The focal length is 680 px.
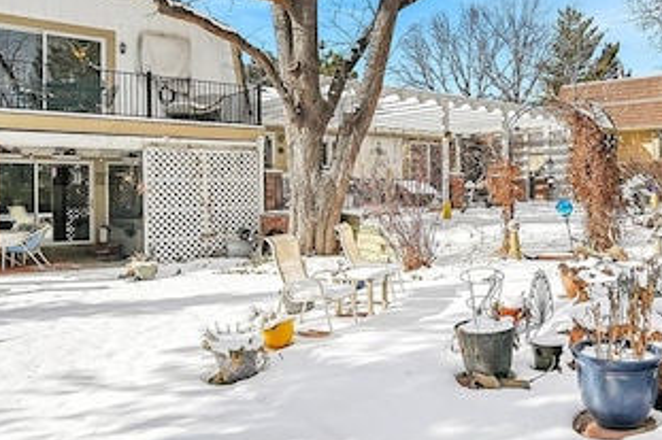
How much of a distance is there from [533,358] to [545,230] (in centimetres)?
934

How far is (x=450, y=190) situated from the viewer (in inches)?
862

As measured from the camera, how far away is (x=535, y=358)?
4.54 metres

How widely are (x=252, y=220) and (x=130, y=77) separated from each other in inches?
148

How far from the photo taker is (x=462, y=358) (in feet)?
15.2

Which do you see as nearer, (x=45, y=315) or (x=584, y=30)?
(x=45, y=315)

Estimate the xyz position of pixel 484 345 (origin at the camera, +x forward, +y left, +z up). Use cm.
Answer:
(433, -100, -81)

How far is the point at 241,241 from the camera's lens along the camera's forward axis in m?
13.2

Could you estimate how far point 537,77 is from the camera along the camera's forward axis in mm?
33319

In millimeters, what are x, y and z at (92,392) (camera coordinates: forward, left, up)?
(5112, 1647, -1206)

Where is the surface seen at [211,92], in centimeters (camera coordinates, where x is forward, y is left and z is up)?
(1506, 252, 278)

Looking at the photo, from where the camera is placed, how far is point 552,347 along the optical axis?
438 centimetres

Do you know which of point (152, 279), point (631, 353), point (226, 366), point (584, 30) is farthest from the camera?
point (584, 30)

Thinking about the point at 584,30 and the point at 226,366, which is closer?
the point at 226,366

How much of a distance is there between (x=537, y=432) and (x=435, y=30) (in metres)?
32.8

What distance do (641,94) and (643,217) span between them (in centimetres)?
2156

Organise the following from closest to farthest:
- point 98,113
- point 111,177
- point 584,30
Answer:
point 98,113
point 111,177
point 584,30

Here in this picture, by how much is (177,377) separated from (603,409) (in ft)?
10.4

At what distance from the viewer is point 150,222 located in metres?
13.2

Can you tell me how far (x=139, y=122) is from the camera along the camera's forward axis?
1289cm

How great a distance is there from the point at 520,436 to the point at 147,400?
254 cm

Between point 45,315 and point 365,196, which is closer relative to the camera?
point 45,315

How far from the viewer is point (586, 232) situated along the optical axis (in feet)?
30.9
